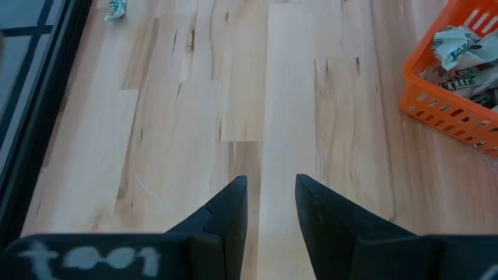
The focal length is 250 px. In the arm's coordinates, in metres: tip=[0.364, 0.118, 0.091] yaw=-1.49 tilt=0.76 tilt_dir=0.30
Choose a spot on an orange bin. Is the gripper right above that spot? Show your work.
Orange bin: pixel (450, 113)
Spot straight below the gripper: (289, 212)
Gap right in the picture ≈ 0.108 m
Gap up in the picture ≈ 0.053 m
Picture right, in the arm's axes = (cos(yaw), sin(yaw)) = (cos(-1.49), sin(-1.49)) = (0.081, -0.997)
Picture up, in the arm's axes = (-sin(yaw), cos(yaw)) = (0.997, 0.081)
Move = gap right × picture right + gap up × picture up = 0.108 × (0.081, -0.997) + 0.053 × (0.997, 0.081) = (0.062, -0.103) m
Goal = tip + move = (0.364, 0.118) + (0.062, -0.103) = (0.426, 0.015) m
Length of the move = √(0.062² + (-0.103)²) = 0.120 m
Lined up (within 0.02 m)? 0.120 ≥ 0.02, so no
